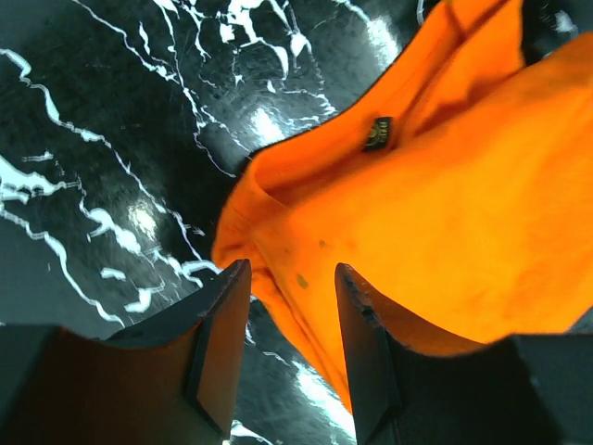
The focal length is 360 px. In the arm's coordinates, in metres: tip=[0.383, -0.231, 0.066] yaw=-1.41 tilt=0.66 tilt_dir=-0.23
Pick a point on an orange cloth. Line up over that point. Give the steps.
Orange cloth: at (466, 220)
Spot straight below the gripper: (281, 257)
Offset right in the image ≈ 0.107 m
Offset up in the image ≈ 0.010 m
Image right, in the arm's axes = (cos(yaw), sin(yaw)) = (cos(-1.41), sin(-1.41)) = (0.160, -0.987)
Image up, in the arm's axes = (-sin(yaw), cos(yaw)) = (0.987, 0.160)
Move = offset right × image right + offset up × image up = 0.107 × (0.160, -0.987) + 0.010 × (0.987, 0.160) = (0.027, -0.104) m
Target = tip + move = (0.383, -0.231) + (0.027, -0.104) = (0.410, -0.335) m
Length of the move = √(0.027² + (-0.104)²) = 0.107 m
Lined up already (within 0.02 m)? 0.107 ≥ 0.02, so no
